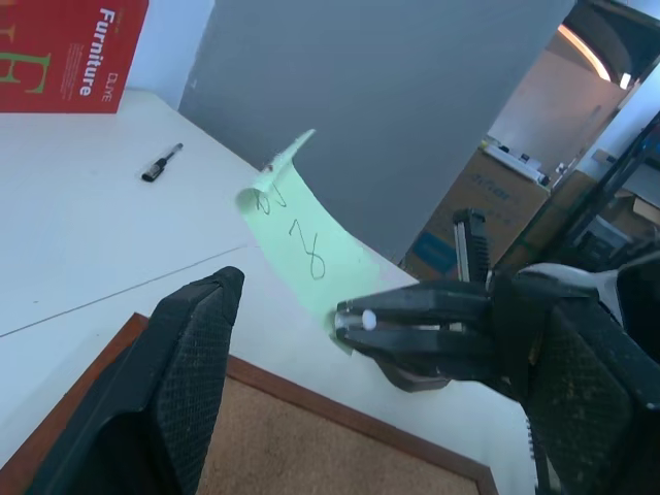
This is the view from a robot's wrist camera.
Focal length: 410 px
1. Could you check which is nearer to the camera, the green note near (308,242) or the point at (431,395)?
the green note near (308,242)
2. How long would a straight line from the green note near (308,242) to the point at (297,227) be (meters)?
approx. 0.01m
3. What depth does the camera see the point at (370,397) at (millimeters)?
approx. 348mm
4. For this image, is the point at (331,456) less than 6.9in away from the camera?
no
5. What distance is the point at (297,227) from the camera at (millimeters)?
approx. 143mm
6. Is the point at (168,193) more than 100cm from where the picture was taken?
no
